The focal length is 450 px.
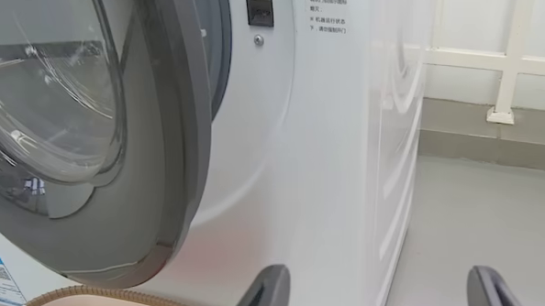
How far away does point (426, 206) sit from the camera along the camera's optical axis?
0.913 m

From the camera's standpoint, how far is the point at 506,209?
2.894ft

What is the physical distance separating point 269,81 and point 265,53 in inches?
0.93

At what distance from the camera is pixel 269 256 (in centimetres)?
46.4

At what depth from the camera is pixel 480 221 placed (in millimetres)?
850

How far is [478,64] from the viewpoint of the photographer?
1.042 m

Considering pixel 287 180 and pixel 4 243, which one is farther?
pixel 4 243

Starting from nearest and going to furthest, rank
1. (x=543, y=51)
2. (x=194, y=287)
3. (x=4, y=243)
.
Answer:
(x=194, y=287) < (x=4, y=243) < (x=543, y=51)

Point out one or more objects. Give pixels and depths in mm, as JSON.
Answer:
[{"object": "white washing machine", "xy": [337, 151], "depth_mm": 381}]

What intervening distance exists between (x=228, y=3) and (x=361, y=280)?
279 mm

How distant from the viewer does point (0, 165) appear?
0.517 m

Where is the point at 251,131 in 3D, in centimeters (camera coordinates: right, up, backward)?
(-1.9, 1.9, -42.9)

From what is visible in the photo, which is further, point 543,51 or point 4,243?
point 543,51

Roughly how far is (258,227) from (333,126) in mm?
141

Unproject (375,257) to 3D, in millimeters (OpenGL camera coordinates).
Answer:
(111, -116, -479)

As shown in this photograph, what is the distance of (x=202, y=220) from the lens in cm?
48.0

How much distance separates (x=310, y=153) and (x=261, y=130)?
56 mm

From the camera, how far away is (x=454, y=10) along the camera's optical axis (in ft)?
3.450
